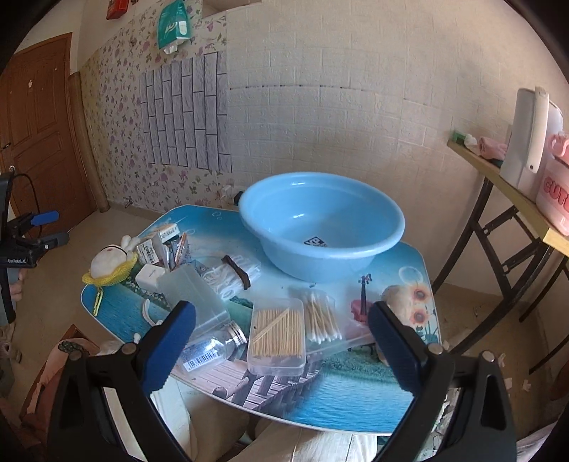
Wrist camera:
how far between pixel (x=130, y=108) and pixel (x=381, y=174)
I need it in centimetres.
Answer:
roughly 144.4cm
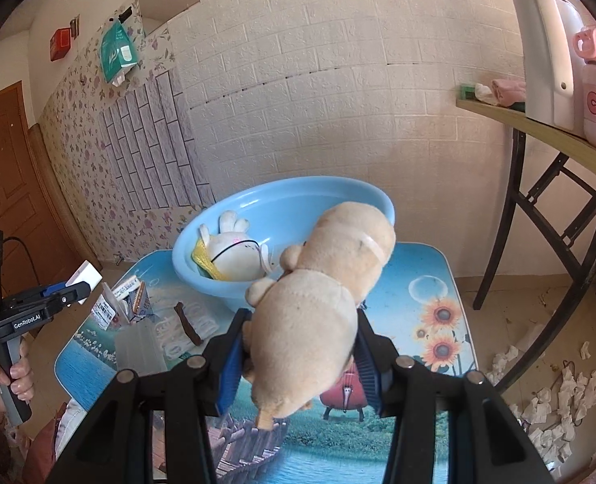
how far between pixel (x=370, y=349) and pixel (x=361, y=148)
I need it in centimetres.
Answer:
roughly 70.5cm
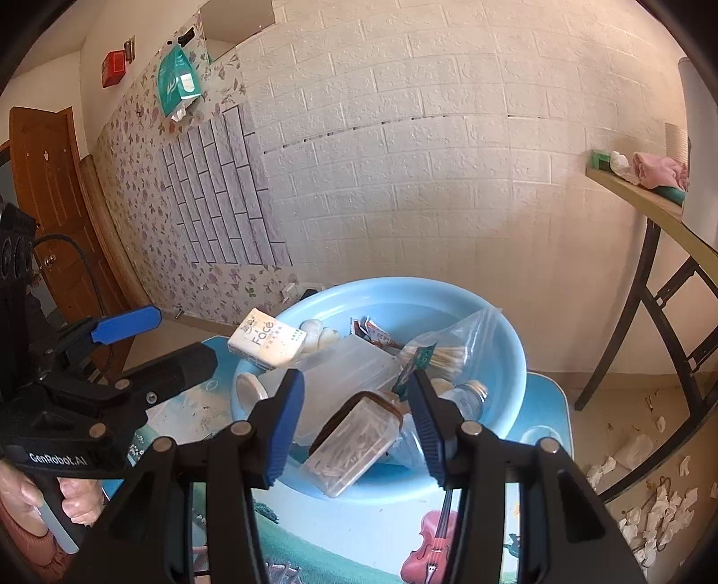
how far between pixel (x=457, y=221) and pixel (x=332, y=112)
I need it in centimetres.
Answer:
roughly 41.8cm
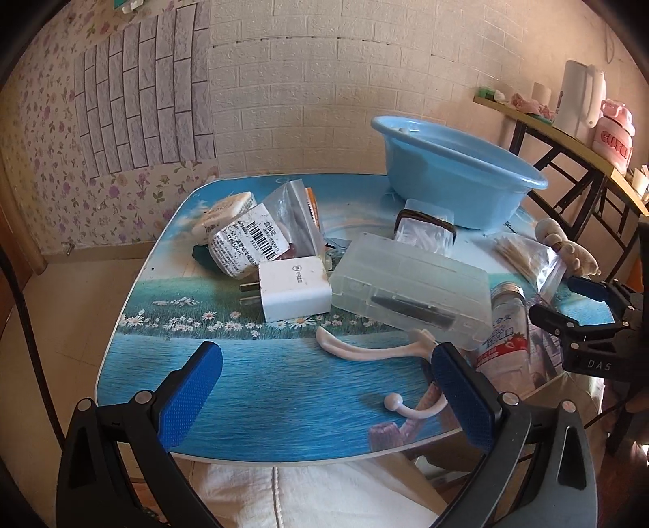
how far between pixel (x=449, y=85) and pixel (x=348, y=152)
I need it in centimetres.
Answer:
roughly 44.0cm
